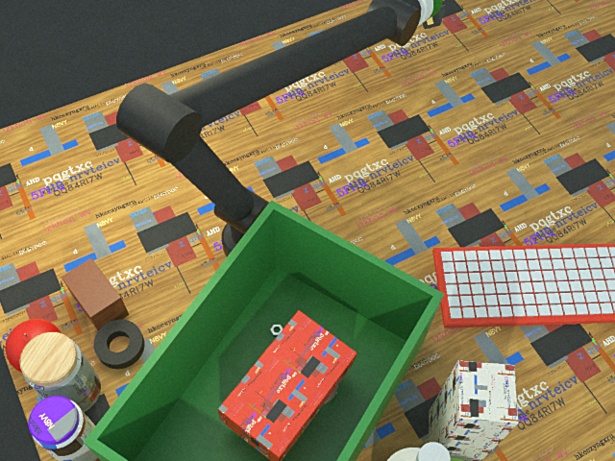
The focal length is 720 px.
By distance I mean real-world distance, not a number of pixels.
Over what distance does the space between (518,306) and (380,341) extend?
214mm

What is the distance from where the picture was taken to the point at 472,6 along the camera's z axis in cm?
141.4

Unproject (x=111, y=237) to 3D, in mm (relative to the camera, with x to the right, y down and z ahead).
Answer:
(-305, 11, 1134)

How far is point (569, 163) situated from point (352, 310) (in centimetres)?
47.0

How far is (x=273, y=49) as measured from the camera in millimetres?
1343

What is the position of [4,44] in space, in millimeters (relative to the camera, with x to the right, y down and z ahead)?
(-1000, -614, 2408)

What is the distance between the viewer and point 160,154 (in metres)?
0.711

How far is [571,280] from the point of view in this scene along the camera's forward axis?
1.098m

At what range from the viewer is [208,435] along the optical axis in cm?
97.9

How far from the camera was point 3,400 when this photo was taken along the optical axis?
5.934 ft

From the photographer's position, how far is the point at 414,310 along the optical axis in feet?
3.169

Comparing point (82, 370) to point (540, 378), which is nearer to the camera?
point (82, 370)

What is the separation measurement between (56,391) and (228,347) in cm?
24.6

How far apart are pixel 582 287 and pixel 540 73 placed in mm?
445

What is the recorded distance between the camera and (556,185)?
120.3 cm

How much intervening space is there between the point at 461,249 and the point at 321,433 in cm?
35.9

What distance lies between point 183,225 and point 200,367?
9.56 inches

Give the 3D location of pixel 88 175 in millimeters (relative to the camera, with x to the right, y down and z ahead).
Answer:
(-358, -90, 1192)

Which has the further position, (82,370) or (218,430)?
(218,430)

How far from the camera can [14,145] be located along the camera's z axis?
4.000ft
